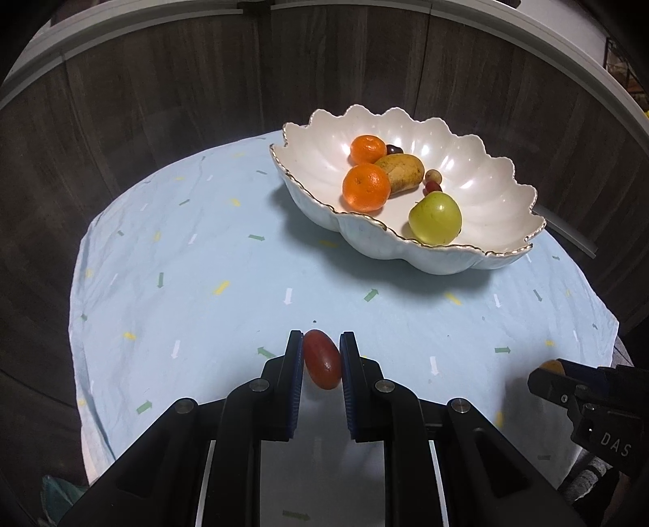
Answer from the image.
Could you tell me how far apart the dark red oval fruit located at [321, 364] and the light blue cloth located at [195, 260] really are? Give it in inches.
6.3 inches

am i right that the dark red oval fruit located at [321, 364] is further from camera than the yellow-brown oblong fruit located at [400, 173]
no

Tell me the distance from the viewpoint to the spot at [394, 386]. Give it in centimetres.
7.3 centimetres

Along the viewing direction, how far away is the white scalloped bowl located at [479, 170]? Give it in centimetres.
26.0 centimetres

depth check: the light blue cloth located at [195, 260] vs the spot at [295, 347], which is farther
the light blue cloth located at [195, 260]

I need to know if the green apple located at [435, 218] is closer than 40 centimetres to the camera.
yes

